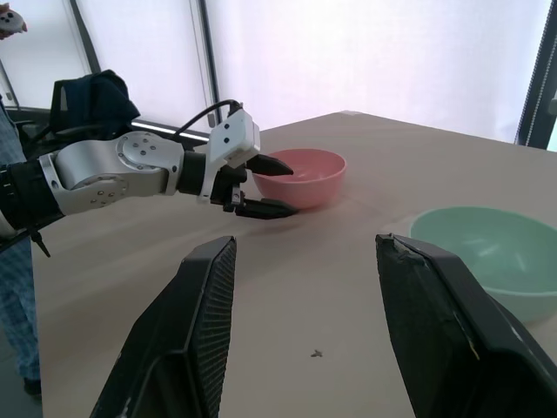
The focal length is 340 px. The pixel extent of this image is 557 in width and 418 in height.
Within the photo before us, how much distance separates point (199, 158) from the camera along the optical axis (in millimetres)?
366

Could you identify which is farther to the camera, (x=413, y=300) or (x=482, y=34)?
(x=482, y=34)

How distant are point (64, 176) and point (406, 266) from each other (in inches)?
12.76

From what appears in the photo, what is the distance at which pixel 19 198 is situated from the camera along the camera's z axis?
0.304 m

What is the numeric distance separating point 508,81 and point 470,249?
720 mm

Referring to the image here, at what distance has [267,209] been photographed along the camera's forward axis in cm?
41.3

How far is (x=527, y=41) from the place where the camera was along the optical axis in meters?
0.786

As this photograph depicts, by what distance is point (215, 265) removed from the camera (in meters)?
0.078

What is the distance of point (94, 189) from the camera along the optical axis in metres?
0.318

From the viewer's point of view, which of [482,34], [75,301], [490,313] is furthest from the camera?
[482,34]

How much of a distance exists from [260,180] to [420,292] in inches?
14.73

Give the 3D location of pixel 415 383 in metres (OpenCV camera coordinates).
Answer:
(0.030, 0.038, 0.073)

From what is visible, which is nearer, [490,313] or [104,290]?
[490,313]

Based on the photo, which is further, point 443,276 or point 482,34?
point 482,34

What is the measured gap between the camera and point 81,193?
31.6 cm

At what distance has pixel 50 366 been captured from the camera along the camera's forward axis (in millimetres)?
276

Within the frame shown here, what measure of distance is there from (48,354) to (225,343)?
11.21 inches

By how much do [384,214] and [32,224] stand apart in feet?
1.271

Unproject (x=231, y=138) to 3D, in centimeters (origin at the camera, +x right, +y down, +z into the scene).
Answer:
(-4.4, -7.2, 35.5)

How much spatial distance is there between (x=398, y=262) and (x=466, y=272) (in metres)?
0.016

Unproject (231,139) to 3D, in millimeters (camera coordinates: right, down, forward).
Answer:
(-44, -71, 355)

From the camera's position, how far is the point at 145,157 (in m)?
0.337

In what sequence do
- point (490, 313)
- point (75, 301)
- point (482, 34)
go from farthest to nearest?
point (482, 34)
point (75, 301)
point (490, 313)
